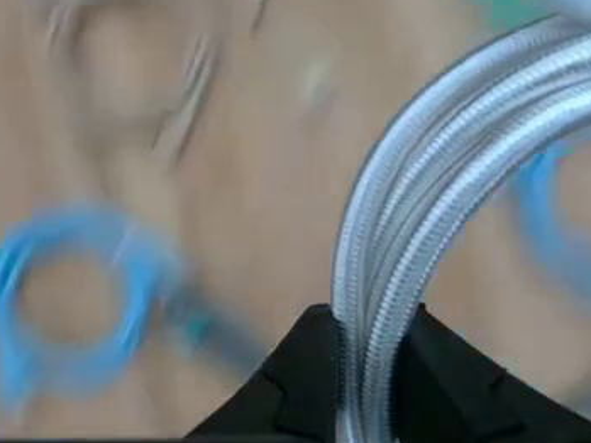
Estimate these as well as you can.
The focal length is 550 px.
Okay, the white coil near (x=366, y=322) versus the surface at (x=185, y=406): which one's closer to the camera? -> white coil near (x=366, y=322)
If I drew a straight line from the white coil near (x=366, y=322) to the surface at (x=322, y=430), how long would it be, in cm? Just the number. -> 3
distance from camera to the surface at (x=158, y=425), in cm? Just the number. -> 40
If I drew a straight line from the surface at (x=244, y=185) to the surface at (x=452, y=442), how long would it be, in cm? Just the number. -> 35
